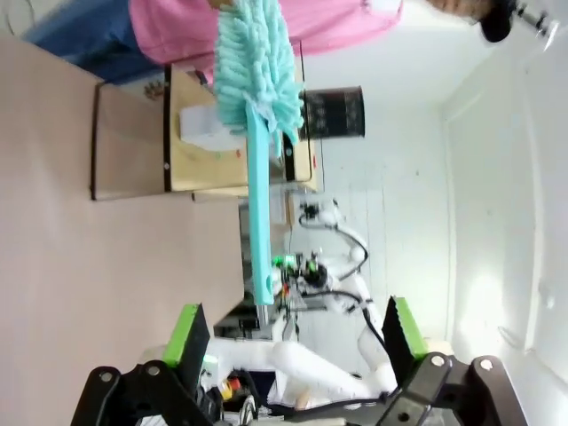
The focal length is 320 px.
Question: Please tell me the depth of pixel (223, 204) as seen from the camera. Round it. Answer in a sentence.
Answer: The depth is 110 centimeters.

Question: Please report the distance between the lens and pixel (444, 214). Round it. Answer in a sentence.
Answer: I'd say 350 centimeters.

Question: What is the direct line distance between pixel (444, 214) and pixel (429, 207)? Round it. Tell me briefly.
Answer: Looks like 21 centimeters.

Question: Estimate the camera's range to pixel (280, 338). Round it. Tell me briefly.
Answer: Somewhere near 241 centimeters.

